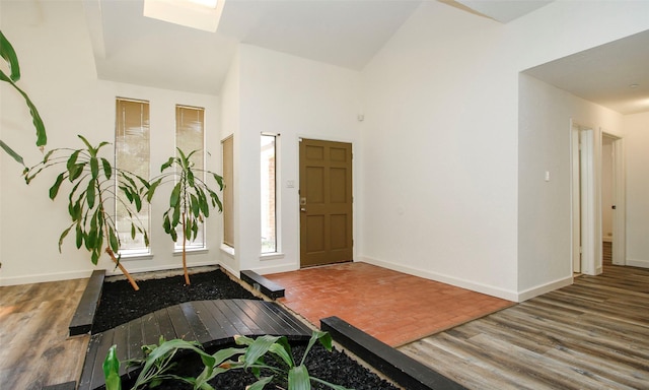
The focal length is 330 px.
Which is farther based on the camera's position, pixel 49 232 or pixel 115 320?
pixel 49 232

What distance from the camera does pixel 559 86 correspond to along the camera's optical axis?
4102mm

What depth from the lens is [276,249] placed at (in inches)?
202

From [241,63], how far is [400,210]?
317 centimetres

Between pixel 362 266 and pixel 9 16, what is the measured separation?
19.8 ft

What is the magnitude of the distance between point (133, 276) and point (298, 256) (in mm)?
2448

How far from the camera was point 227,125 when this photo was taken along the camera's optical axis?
5.27m

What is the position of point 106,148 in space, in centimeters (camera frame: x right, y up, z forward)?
(-325, 69, 496)

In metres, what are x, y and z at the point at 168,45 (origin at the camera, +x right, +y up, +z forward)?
(-2.12, 2.04, 4.52)

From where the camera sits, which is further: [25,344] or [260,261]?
[260,261]

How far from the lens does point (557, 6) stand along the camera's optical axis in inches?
128

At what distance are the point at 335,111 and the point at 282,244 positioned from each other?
2381mm

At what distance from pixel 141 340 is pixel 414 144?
4.01m

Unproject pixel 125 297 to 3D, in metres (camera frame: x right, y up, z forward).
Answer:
(-2.42, -1.24, 4.03)

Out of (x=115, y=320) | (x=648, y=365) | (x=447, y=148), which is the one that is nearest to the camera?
(x=648, y=365)

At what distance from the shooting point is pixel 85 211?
474 centimetres

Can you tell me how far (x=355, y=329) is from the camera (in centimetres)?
263

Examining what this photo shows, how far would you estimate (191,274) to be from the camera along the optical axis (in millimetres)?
5086

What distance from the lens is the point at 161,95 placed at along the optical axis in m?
5.32

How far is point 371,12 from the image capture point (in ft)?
15.1

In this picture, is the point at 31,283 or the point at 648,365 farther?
the point at 31,283

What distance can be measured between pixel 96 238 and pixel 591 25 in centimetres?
561

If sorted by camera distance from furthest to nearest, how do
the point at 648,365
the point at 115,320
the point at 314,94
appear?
1. the point at 314,94
2. the point at 115,320
3. the point at 648,365
